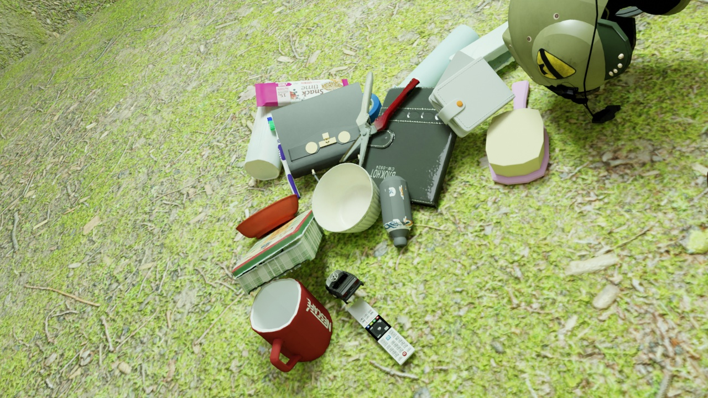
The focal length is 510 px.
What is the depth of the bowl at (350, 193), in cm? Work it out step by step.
Edge pixels: (346, 162), (346, 233)
Actual size parallel to the image plane ≈ 11.5 cm
Size in pixels = 233 − 162 = 71 px
Distance from the camera = focal length × actual size / size in pixels = 510 × 11.5 / 71 = 82.6 cm
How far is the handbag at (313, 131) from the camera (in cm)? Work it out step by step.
Edge pixels: (273, 123), (362, 93)
Actual size parallel to the image plane ≈ 17.6 cm
Size in pixels = √((362 − 273)² + (123 − 93)²) = 94 px
Distance from the camera = focal length × actual size / size in pixels = 510 × 17.6 / 94 = 95.5 cm
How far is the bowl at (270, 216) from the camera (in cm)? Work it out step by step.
Edge pixels: (240, 233), (297, 198)
Actual size parallel to the image plane ≈ 11.8 cm
Size in pixels = √((297 − 240)² + (233 − 198)²) = 67 px
Distance from the camera = focal length × actual size / size in pixels = 510 × 11.8 / 67 = 89.8 cm
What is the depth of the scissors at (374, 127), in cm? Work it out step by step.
Edge pixels: (418, 79), (358, 164)
Actual size parallel to the image plane ≈ 18.4 cm
Size in pixels = √((418 − 358)² + (164 − 79)²) = 104 px
Distance from the camera = focal length × actual size / size in pixels = 510 × 18.4 / 104 = 90.2 cm
